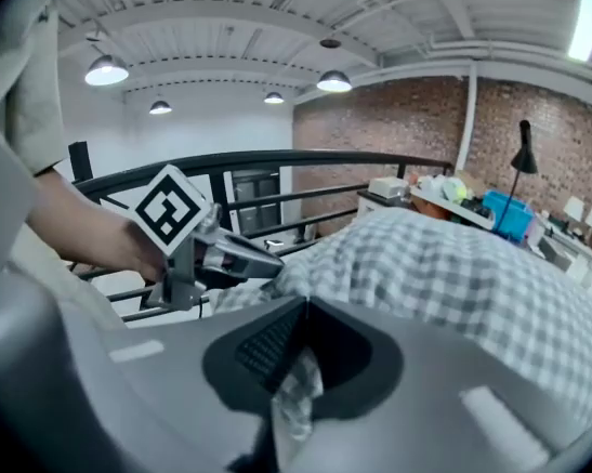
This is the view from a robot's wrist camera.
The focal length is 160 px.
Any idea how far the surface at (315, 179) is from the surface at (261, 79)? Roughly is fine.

3.8 m

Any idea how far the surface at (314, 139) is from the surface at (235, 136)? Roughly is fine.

2.7 m

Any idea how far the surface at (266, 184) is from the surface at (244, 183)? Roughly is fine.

0.9 m

